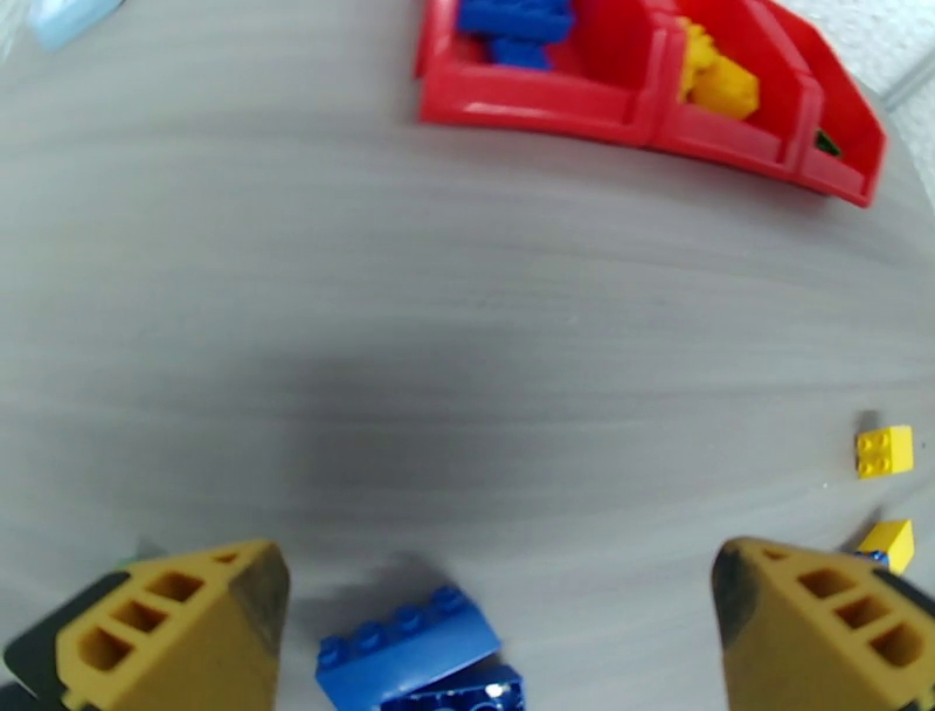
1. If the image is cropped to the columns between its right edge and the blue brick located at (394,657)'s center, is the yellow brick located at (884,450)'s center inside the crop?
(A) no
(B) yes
B
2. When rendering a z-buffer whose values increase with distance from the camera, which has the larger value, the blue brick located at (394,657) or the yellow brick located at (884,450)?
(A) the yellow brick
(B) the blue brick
A
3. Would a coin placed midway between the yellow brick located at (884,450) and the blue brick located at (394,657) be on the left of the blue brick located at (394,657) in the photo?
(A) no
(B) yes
A
